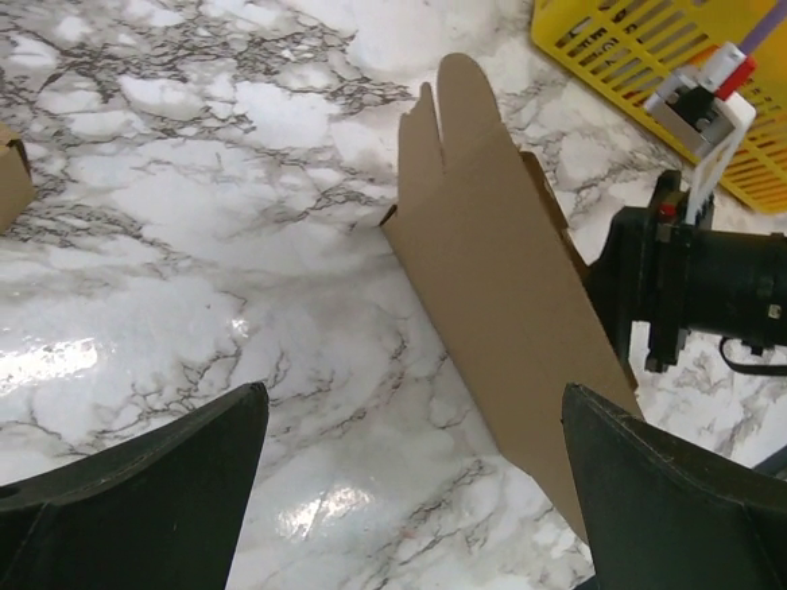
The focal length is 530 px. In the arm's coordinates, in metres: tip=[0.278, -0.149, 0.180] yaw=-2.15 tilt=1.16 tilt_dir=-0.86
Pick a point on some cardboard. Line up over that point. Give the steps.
Cardboard: at (16, 187)
Where the gripper would land: (258, 416)
Error right in the picture: about -0.115 m
Error up in the picture: about 0.093 m
Picture right, in the arm's axes = (cos(yaw), sin(yaw)) = (cos(-2.15), sin(-2.15)) = (-0.547, -0.837)
Picture up, in the arm's axes = (-sin(yaw), cos(yaw)) = (0.837, -0.547)
Move = error right * picture right + error up * picture up = -0.115 * (-0.547, -0.837) + 0.093 * (0.837, -0.547) = (0.141, 0.045) m
Target = tip + move = (0.278, -0.149) + (0.141, 0.045) = (0.419, -0.104) m
Distance to move = sqrt(0.141^2 + 0.045^2) = 0.148 m
Lined up to begin with (within 0.02 m)? 0.148 >= 0.02, so no
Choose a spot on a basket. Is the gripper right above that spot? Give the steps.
Basket: at (621, 46)
Where the gripper would land: (258, 416)
Error right in the picture: about 0.247 m
Error up in the picture: about 0.292 m
Picture right, in the arm's axes = (cos(yaw), sin(yaw)) = (cos(-2.15), sin(-2.15)) = (-0.547, -0.837)
Picture up, in the arm's axes = (-sin(yaw), cos(yaw)) = (0.837, -0.547)
Move = error right * picture right + error up * picture up = 0.247 * (-0.547, -0.837) + 0.292 * (0.837, -0.547) = (0.109, -0.366) m
Target = tip + move = (0.278, -0.149) + (0.109, -0.366) = (0.387, -0.515) m
Distance to move = sqrt(0.109^2 + (-0.366)^2) = 0.382 m
Lined up (within 0.02 m)? 0.382 >= 0.02, so no
